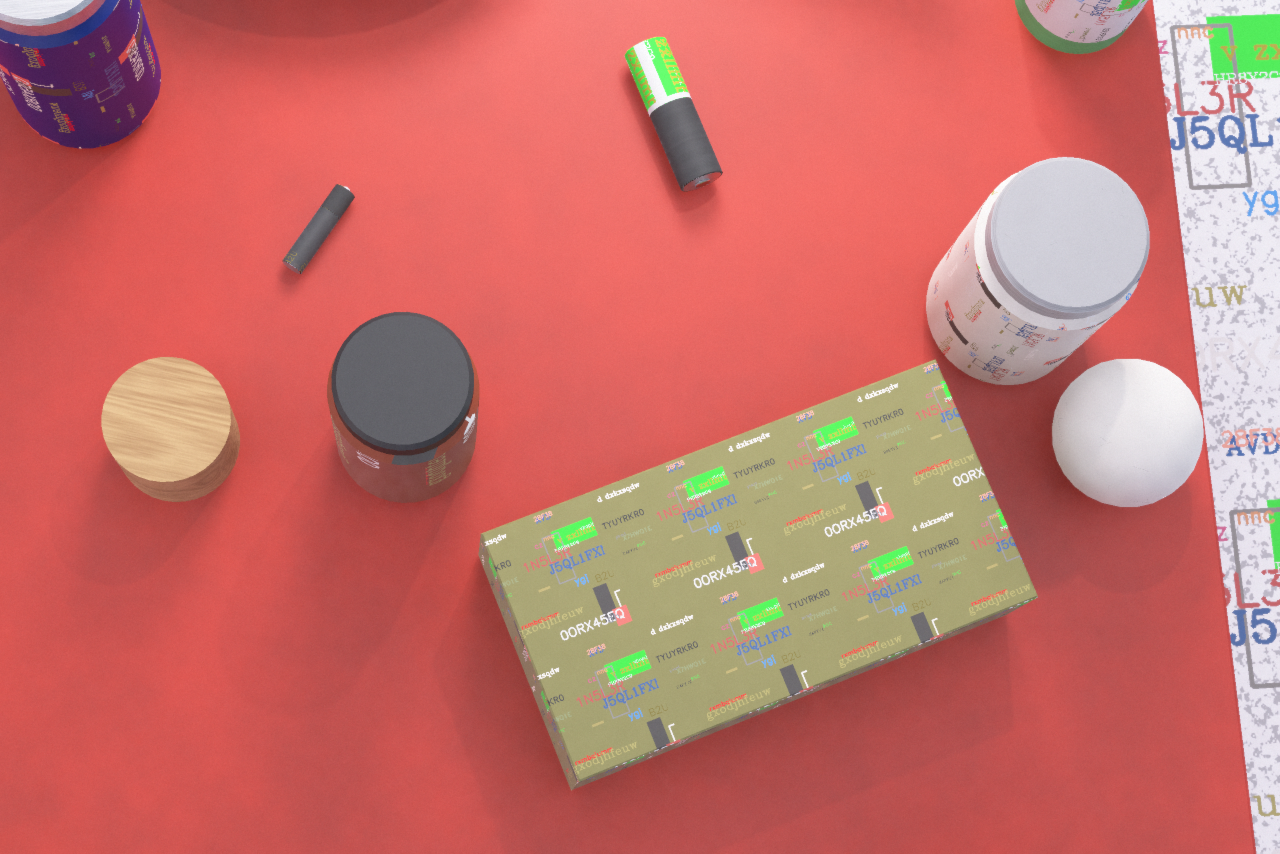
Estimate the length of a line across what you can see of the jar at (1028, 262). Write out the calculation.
Real size ≈ 7.0 cm
Opposite edges: (978, 212), (1096, 330)
Size in the image = √((1096 - 978)² + (330 - 212)²) = 167 px
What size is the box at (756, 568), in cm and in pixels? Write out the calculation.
Real size ≈ 21.6 cm
Opposite edges: (521, 663), (986, 477)
Size in the image = √((986 - 521)² + (663 - 477)²) = 501 px
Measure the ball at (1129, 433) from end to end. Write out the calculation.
Real size ≈ 6.5 cm
Opposite edges: (1052, 433), (1203, 433)
Size in the image = 1203 - 1052 = 151 px
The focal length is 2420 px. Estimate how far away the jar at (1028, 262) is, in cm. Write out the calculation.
Depth = focal length × real size / size in the image = 2420 × 7.0 / 167 = 101.4 cm
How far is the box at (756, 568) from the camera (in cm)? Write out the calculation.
Depth = focal length × real size / size in the image = 2420 × 21.6 / 501 = 104.3 cm
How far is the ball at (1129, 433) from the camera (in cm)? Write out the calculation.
Depth = focal length × real size / size in the image = 2420 × 6.5 / 151 = 104.2 cm
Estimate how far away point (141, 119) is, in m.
1.101
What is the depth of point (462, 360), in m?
0.983
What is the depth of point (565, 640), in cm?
101.8
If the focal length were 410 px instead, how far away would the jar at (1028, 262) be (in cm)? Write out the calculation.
Depth = focal length × real size / size in the image = 410 × 7.0 / 167 = 17.2 cm
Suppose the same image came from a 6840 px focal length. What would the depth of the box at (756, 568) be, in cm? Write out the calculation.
Depth = focal length × real size / size in the image = 6840 × 21.6 / 501 = 294.9 cm
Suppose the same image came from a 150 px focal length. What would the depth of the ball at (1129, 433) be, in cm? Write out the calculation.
Depth = focal length × real size / size in the image = 150 × 6.5 / 151 = 6.5 cm
